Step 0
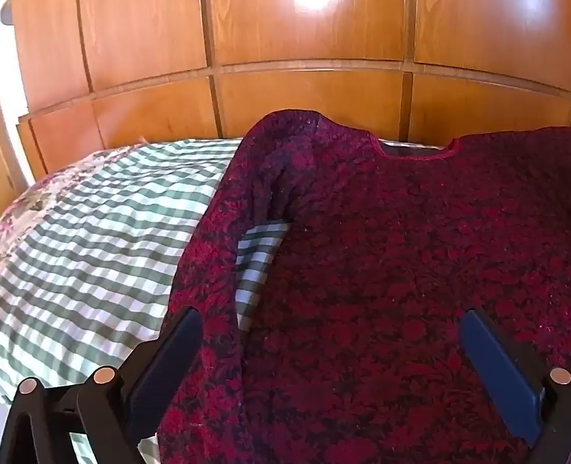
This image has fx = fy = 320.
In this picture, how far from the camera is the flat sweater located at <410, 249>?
26.1 cm
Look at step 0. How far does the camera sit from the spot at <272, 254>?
29.7 cm
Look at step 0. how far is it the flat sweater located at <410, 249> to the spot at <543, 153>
24.7 cm
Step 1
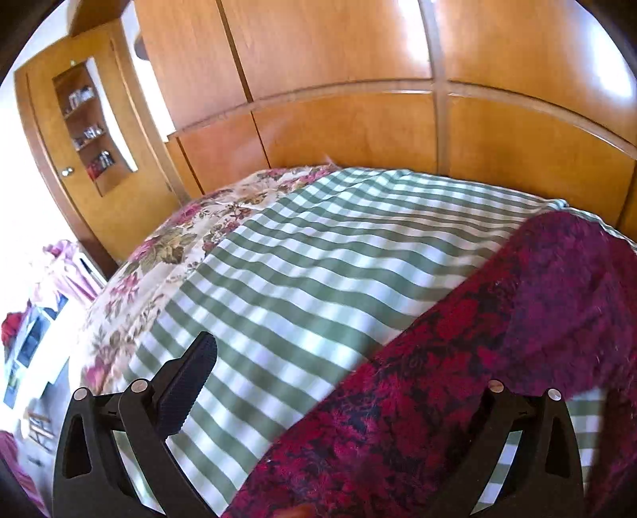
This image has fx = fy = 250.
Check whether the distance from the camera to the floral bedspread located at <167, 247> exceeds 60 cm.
No
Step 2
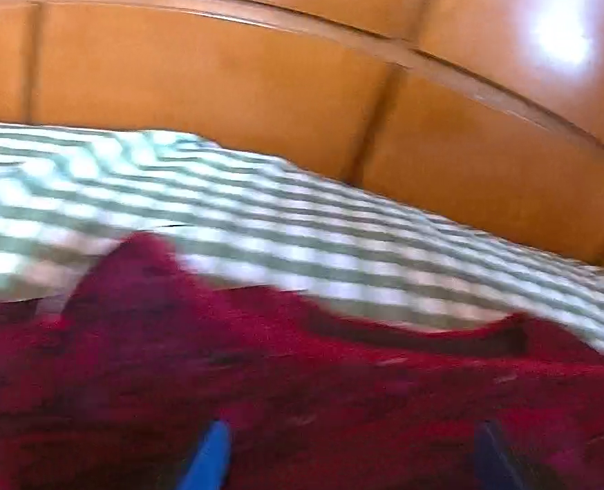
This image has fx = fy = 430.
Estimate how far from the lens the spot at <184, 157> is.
36.5 cm
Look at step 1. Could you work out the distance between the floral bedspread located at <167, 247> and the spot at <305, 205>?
19.7 cm
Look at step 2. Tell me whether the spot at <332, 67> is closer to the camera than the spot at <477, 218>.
Yes
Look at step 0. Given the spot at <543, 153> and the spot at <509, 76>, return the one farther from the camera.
The spot at <509, 76>
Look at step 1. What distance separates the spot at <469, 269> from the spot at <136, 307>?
34.2 cm
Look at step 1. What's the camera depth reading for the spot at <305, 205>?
31.0 cm
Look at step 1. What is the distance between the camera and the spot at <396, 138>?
30.5 cm
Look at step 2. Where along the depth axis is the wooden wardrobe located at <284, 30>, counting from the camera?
37.6 cm
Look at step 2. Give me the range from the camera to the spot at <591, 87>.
39.1 cm
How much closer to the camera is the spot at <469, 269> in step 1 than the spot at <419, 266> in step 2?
13.1 cm
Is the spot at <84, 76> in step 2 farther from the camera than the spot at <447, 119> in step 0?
No
